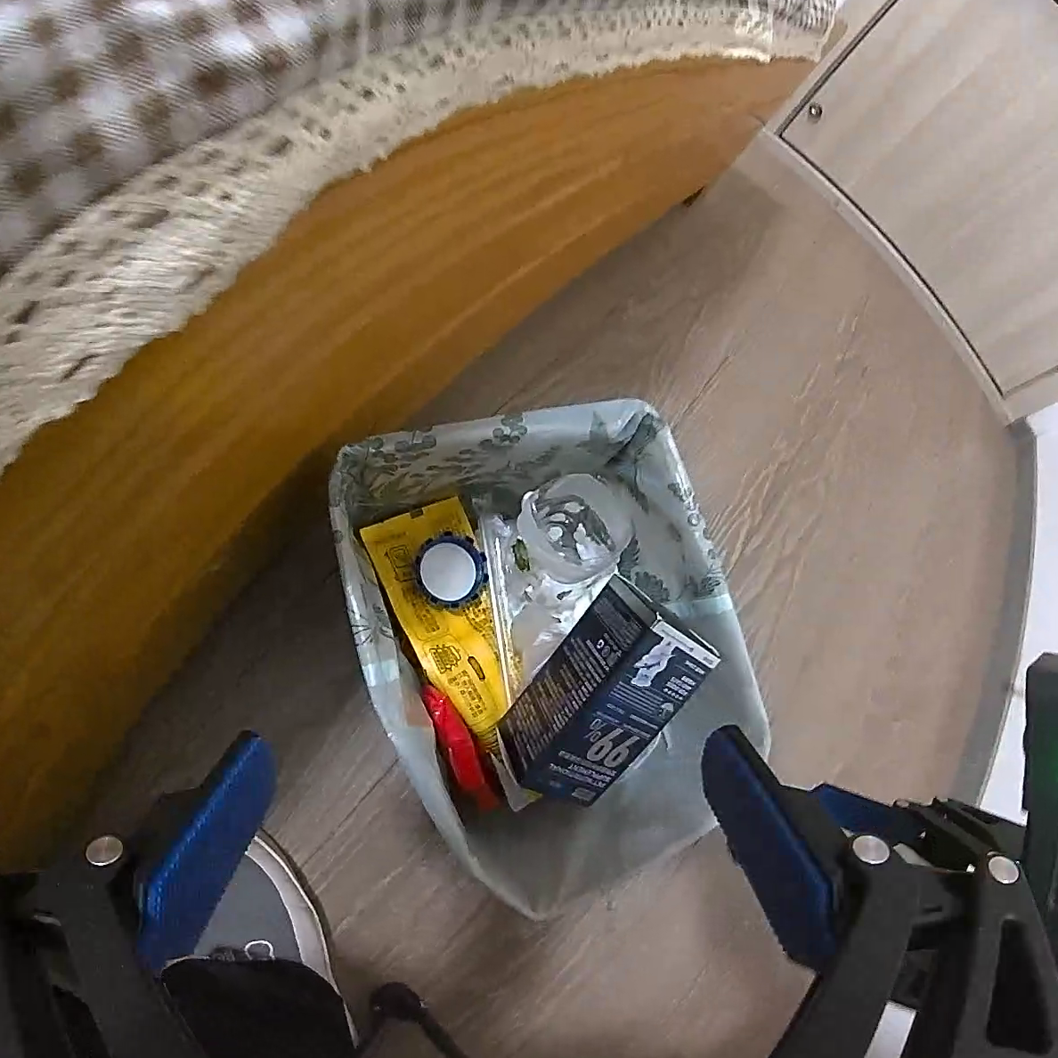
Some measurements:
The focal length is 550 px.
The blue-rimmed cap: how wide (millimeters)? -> Close to 44 mm.
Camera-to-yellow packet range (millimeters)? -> Its depth is about 347 mm.
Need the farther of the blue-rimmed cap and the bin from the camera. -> The blue-rimmed cap is the farther one.
